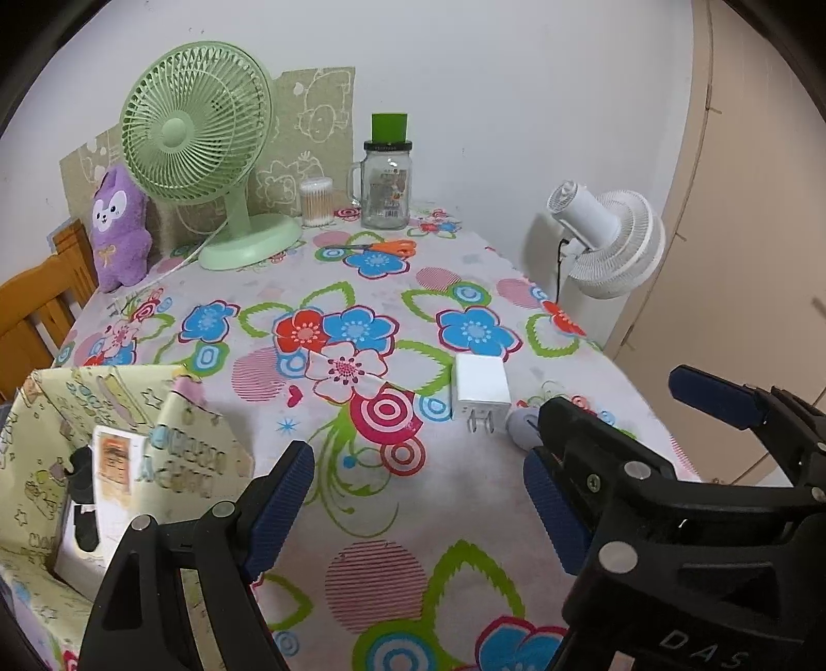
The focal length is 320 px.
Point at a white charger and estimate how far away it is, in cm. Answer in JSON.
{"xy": [480, 395], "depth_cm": 21.4}
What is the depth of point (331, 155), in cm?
46.4
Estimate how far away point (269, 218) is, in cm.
45.1
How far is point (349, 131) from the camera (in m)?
0.443
